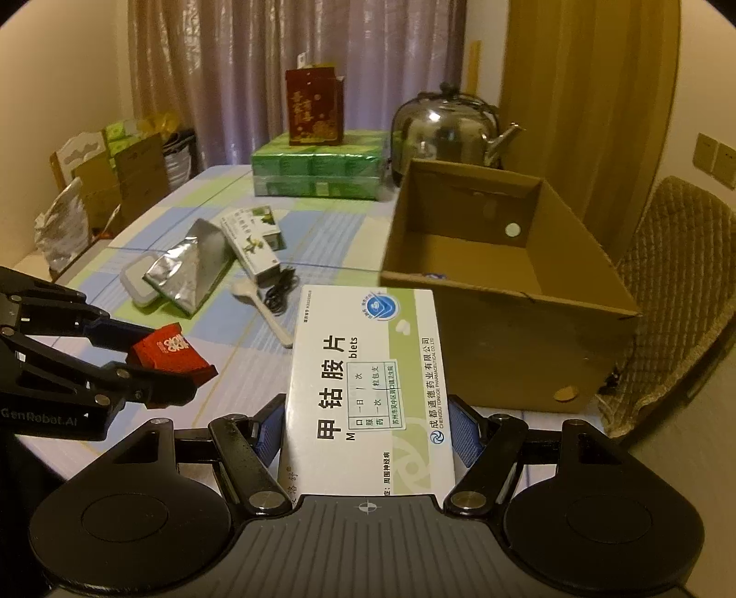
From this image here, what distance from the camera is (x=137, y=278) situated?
0.37 meters

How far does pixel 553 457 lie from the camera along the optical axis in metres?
0.08

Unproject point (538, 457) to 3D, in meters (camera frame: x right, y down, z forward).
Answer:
(0.045, 0.037, 0.078)

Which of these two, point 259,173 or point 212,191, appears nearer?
point 259,173

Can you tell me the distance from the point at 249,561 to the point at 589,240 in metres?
0.38

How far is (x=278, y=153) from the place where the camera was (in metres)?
0.60

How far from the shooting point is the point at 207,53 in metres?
1.17

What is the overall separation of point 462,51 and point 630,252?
1.09m

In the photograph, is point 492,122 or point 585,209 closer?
point 492,122

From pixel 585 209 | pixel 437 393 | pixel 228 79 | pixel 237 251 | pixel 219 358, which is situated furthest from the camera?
pixel 228 79

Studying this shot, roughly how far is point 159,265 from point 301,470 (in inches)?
14.55

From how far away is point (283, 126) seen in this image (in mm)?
1402

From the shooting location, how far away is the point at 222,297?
41.0 centimetres

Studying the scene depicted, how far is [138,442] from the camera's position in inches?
2.71

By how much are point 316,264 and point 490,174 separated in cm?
28.4

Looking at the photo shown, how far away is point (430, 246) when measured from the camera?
0.51 m

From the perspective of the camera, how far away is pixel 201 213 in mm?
602

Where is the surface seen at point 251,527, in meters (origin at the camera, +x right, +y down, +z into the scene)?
(-0.019, 0.035, 0.048)

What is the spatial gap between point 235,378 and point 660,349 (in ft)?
2.63

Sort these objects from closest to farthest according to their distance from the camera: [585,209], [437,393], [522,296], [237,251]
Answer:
[437,393]
[522,296]
[237,251]
[585,209]

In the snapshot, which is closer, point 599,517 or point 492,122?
point 599,517

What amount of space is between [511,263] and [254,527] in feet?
1.68

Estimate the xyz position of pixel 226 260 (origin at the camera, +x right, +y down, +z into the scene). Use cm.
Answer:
(-19.8, -8.2, 45.6)
